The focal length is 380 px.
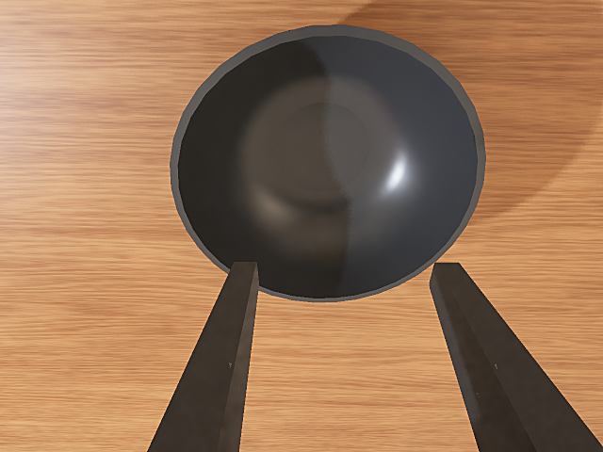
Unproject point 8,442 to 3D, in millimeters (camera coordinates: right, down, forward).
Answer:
(-292, 215, 374)

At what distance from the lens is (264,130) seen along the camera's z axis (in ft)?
0.583

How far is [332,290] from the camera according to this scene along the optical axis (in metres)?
0.186

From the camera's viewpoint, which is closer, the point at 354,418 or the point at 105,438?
the point at 354,418

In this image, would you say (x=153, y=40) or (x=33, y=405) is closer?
(x=153, y=40)

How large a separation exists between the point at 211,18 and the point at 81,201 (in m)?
0.122

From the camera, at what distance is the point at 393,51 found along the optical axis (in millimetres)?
130

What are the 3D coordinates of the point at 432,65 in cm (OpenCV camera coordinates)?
(4.2, -5.1, 12.0)

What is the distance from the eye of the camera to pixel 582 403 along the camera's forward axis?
326 millimetres

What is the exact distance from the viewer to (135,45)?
0.527 feet

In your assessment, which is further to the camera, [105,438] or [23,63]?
[105,438]

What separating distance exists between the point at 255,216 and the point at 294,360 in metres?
0.149

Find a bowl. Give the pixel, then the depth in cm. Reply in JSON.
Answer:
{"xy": [328, 162], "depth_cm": 18.8}

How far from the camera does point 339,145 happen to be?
0.183 m

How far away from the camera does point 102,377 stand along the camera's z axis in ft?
1.005

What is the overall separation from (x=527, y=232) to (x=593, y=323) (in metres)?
0.109

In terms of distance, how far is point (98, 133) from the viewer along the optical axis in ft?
0.603

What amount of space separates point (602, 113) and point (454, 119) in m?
0.091
